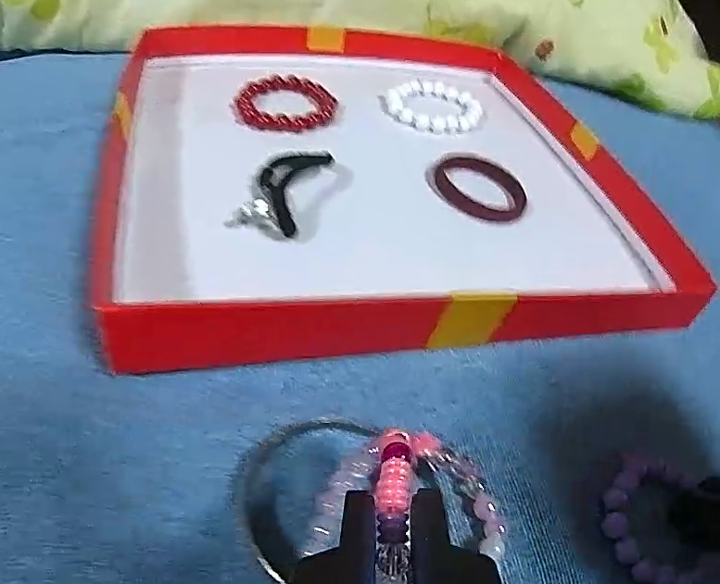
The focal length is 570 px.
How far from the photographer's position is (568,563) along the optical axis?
15.9cm

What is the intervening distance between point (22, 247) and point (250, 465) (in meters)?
0.142

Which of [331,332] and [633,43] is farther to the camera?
[633,43]

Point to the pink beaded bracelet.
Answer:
(396, 480)

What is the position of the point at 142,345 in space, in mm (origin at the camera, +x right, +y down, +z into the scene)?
(-69, 16, 169)

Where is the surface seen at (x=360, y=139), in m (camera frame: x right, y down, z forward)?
(0.000, -0.084, 0.306)

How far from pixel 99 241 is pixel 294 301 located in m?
0.074

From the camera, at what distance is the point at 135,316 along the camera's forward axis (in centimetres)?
16.0

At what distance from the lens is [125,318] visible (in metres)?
0.160

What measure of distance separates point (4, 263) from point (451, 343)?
18.6cm

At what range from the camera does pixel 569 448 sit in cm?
19.0

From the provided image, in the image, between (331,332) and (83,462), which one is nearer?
(83,462)

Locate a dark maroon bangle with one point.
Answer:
(476,187)

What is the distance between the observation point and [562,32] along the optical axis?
16.72 inches

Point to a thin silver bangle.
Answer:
(265,498)

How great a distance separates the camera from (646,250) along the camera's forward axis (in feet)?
0.928

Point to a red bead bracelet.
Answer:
(285,102)

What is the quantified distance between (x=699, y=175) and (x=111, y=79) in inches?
18.09

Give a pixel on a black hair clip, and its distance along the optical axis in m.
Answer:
(282, 206), 0.236 m

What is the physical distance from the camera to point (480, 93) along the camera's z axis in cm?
39.6

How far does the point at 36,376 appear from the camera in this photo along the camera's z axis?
0.171 meters

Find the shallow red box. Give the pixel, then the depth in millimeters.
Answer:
[403, 322], 193 millimeters

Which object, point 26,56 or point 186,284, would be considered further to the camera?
point 26,56
